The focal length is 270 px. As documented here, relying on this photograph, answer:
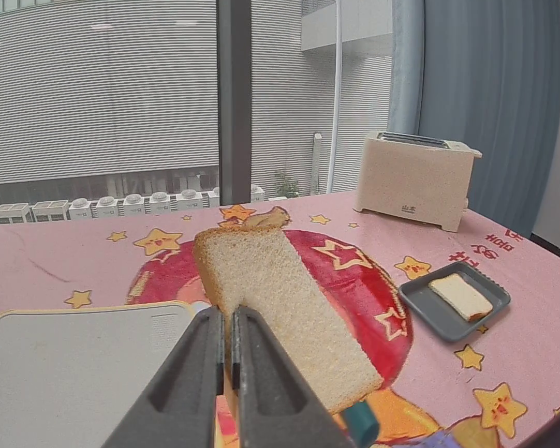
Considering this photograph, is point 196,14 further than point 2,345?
Yes

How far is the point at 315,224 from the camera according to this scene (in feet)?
1.706

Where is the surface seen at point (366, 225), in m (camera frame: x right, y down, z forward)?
(0.163, 0.006, 0.522)

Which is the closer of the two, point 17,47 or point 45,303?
point 45,303

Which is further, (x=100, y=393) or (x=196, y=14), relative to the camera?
(x=196, y=14)

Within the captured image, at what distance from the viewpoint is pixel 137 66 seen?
0.681 meters

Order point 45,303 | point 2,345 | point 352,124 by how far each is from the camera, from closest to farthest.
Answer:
point 2,345 < point 45,303 < point 352,124

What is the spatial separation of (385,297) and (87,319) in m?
0.362

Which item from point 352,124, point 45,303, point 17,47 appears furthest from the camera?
point 352,124

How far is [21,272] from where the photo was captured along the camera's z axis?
0.299 meters

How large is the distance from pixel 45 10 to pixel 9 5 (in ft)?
0.466

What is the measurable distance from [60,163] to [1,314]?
70.6 cm

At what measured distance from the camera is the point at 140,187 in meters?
0.869

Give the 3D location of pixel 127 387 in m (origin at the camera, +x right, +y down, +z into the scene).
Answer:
(-0.127, 0.155, 0.208)

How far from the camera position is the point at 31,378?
179mm

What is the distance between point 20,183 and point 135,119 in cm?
49.5

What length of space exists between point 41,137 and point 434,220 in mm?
1105

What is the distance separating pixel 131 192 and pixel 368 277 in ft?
2.676

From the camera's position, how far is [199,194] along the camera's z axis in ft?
3.154

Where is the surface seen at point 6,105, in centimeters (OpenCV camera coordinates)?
(-87.3, -35.4, 55.0)

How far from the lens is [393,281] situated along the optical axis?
15.07 inches

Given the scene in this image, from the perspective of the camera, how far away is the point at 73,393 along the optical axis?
7.29 inches

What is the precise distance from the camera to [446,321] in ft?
1.017
